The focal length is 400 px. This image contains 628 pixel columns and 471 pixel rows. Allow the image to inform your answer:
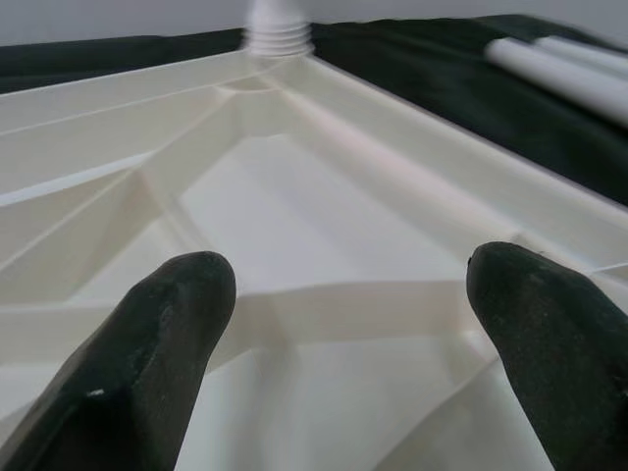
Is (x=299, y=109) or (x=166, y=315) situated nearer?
(x=166, y=315)

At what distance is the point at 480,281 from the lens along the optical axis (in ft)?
0.315

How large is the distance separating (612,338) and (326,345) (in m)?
0.107

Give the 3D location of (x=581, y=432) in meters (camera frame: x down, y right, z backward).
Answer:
(0.031, 0.042, -0.063)

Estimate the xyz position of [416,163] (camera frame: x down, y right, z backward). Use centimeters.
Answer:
(-4.6, 6.2, -24.8)

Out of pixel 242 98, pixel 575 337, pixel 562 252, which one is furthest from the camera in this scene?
pixel 242 98

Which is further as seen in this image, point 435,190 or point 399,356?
point 435,190

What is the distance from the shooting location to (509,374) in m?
0.084

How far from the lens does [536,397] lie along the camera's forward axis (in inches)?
2.95

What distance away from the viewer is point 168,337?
6.4 centimetres

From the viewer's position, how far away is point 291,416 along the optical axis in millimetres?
132

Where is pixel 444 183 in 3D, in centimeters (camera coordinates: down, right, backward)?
(-3.2, 7.4, -23.4)

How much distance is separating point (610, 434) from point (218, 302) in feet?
0.247

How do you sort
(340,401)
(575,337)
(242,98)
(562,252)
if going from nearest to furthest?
(575,337) < (340,401) < (562,252) < (242,98)

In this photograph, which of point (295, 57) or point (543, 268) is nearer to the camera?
point (543, 268)

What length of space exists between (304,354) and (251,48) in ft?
0.831

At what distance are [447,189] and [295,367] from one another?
0.139m

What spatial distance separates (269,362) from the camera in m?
0.148

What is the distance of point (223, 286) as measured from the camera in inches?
3.81

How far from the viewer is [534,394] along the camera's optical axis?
76 millimetres

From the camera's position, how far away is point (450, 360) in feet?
0.480

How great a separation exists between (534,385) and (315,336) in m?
0.092

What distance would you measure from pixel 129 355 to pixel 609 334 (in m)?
0.072
